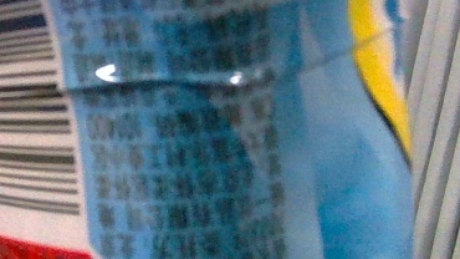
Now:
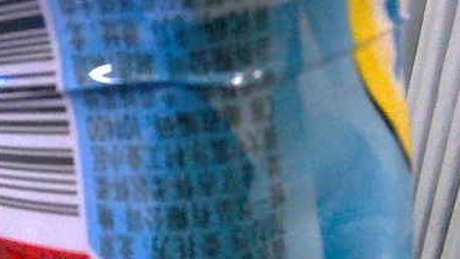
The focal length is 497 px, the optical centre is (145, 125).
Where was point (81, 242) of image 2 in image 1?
moved
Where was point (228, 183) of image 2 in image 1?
moved
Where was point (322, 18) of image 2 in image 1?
moved
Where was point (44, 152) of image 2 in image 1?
moved
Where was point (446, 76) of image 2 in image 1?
[454, 78]
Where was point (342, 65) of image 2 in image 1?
moved
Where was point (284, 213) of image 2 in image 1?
moved
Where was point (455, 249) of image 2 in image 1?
out of view
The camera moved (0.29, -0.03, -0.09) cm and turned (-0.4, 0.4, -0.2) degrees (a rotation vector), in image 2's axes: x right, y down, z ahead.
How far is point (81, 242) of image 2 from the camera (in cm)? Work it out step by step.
Same point in image 1: it moved, so can't triangulate
Depth ~ 6.1 cm
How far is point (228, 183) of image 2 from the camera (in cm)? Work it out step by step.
Same point in image 1: it moved, so can't triangulate
Depth ~ 6.0 cm
